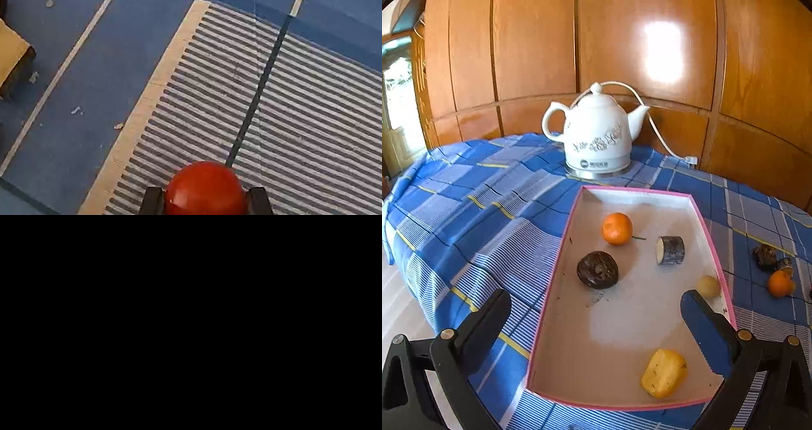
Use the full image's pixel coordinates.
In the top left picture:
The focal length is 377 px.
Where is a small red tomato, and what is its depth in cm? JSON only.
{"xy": [207, 200], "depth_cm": 11.1}
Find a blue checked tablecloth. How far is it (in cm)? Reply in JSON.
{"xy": [366, 13], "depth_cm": 16.0}
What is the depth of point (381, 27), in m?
0.158
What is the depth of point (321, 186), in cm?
13.1
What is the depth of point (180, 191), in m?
0.113
